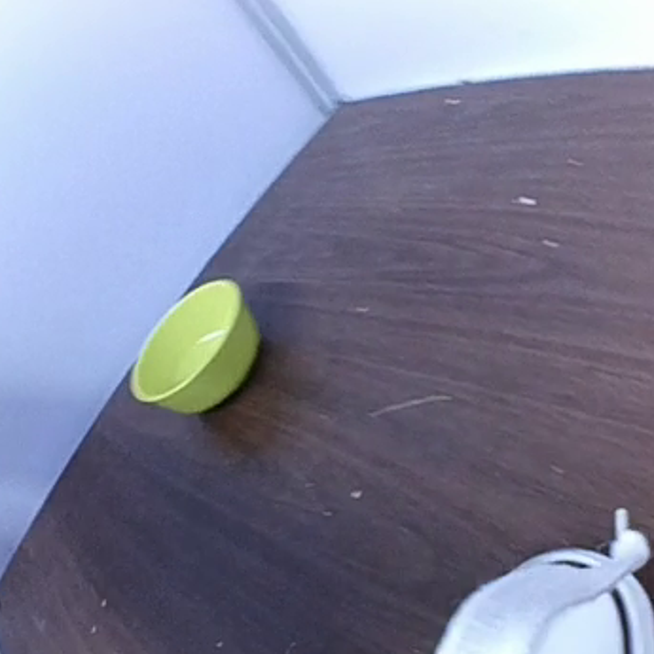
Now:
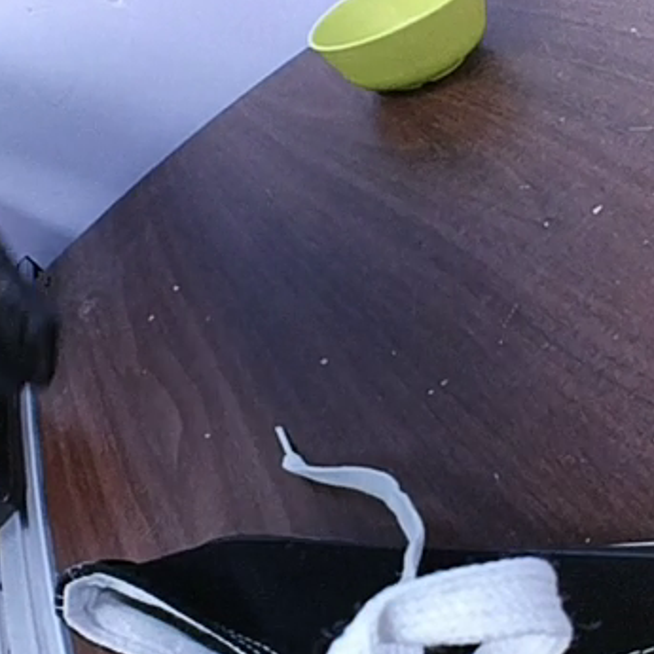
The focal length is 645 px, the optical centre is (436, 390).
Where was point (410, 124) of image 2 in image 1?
[225, 438]
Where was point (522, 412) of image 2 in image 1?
[339, 653]
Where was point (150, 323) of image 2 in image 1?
[94, 634]
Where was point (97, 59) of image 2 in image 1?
out of view
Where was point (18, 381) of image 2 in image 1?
moved
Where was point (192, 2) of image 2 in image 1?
[35, 344]
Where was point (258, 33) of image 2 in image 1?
[94, 353]
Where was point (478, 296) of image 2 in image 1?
[297, 579]
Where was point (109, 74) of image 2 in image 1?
out of view
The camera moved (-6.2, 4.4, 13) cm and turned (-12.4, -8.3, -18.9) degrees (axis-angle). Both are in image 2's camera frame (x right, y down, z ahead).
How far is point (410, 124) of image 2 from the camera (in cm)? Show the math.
In image 1: (225, 438)
Lens distortion: too large to triangulate
Depth by eye ≈ 33.8 cm
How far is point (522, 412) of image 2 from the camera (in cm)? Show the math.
In image 1: (339, 653)
Lens distortion: too large to triangulate
Depth by eye ≈ 20.9 cm
